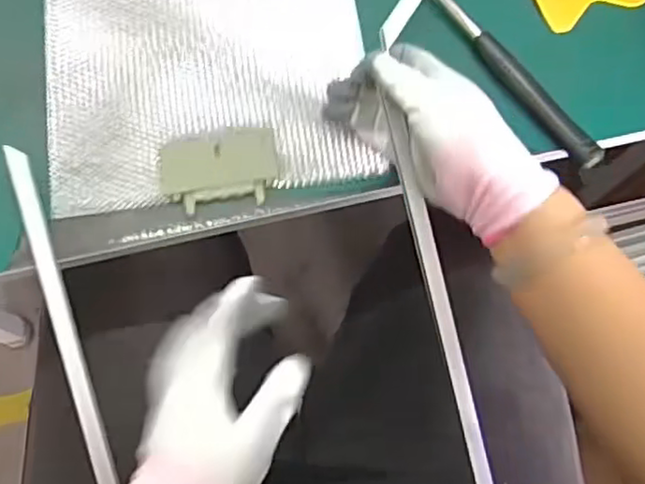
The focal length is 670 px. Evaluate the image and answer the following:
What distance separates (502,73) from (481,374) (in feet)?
0.83

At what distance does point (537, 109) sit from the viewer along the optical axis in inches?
20.75

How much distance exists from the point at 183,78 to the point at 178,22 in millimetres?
51

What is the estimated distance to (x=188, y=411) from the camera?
1.310 feet

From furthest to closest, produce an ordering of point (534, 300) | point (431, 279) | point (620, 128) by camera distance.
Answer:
point (620, 128), point (431, 279), point (534, 300)

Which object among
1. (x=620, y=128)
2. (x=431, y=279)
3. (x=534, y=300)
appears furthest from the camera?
(x=620, y=128)

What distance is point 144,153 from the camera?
497 millimetres

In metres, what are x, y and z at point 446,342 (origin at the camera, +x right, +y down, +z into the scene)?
(0.084, 0.067, 0.479)

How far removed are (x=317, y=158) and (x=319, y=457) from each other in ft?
0.90

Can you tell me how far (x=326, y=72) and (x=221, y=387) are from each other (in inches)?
10.24

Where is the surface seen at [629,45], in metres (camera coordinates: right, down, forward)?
(0.265, -0.172, 0.582)

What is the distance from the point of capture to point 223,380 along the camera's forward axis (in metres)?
0.40

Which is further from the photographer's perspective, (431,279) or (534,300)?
(431,279)

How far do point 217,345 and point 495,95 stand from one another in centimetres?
30.4

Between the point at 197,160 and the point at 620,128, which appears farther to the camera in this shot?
the point at 620,128

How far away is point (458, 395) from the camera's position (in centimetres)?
48.4

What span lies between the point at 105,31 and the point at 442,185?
0.30 m

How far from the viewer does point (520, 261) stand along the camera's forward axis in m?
0.41

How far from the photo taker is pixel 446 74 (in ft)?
1.47

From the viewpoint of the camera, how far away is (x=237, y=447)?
1.264 ft

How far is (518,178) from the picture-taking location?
402 millimetres

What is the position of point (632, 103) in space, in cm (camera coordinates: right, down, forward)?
(26.9, -12.3, 59.1)
